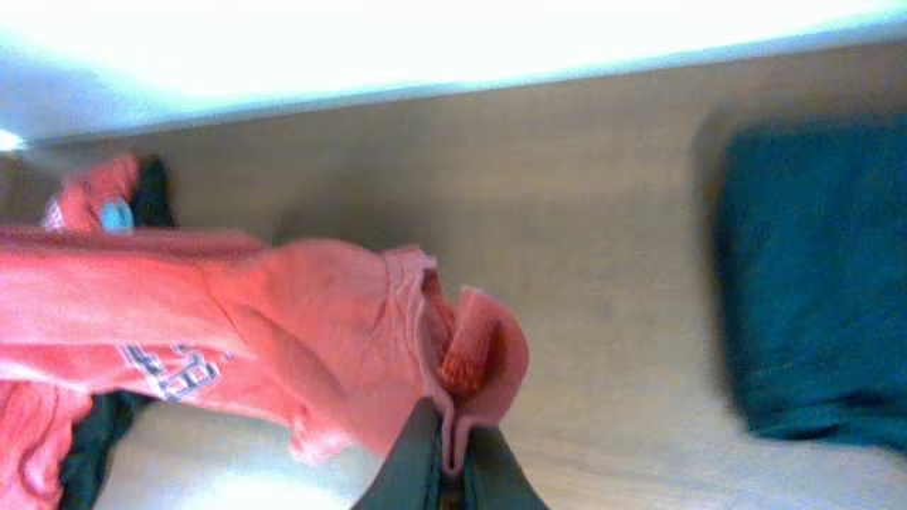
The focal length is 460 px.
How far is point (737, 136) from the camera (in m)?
0.391
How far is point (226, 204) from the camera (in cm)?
63.6
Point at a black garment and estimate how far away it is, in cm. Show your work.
Location: (811, 252)
Edges: (811, 125), (811, 437)
Size in pixels = 437 - 125 = 312 px
Physical size ≈ 24.2 cm
Distance = focal length · physical size / size in pixels = 460 · 24.2 / 312 = 35.7 cm
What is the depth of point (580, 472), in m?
0.412
